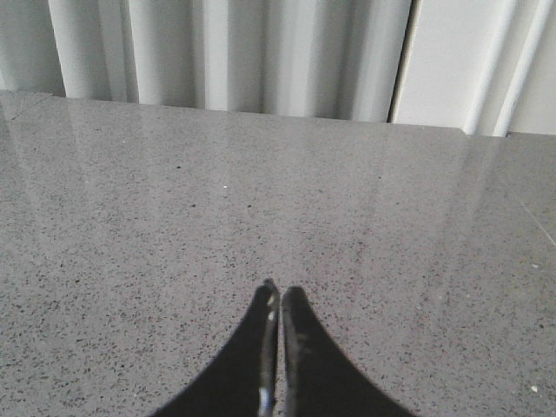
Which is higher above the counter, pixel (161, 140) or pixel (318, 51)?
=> pixel (318, 51)
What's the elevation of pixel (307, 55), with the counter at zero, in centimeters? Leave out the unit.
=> 9.8
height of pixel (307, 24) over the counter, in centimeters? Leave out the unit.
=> 14.1
